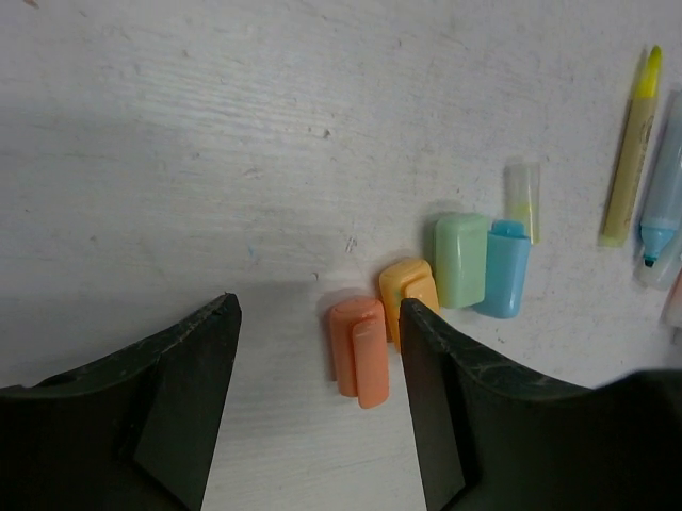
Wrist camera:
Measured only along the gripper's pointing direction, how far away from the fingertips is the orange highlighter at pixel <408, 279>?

Approx. 0.9 inches.

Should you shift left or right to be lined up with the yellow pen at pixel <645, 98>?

Right.

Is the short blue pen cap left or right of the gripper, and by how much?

Right by 3.3 inches.

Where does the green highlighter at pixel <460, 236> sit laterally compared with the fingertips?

Right by 2.3 inches.

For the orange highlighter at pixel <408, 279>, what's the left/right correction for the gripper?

Right by 1.4 inches.

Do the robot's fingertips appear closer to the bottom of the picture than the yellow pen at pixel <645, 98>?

Yes.

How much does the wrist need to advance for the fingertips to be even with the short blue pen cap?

Approx. 1.7 inches.

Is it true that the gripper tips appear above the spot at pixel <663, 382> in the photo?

Yes.

